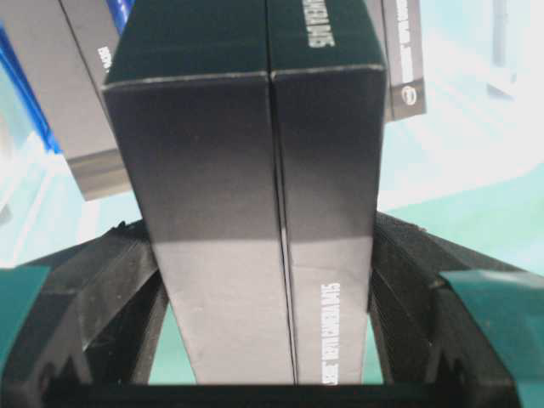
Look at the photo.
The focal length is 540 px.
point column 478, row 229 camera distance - 51.4 centimetres
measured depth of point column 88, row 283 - 10.1 centimetres
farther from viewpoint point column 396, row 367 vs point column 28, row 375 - point column 396, row 367
